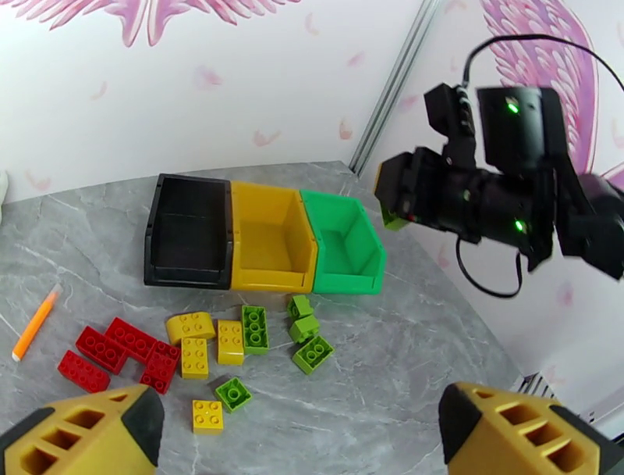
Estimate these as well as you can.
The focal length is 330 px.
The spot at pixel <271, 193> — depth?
Looks like 549 mm.
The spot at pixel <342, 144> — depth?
Looks like 824 mm.
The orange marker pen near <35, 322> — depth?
Looks like 304 mm.
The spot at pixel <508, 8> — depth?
Looks like 446 mm.
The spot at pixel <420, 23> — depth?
Looks like 612 mm.
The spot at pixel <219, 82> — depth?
Looks like 532 mm.
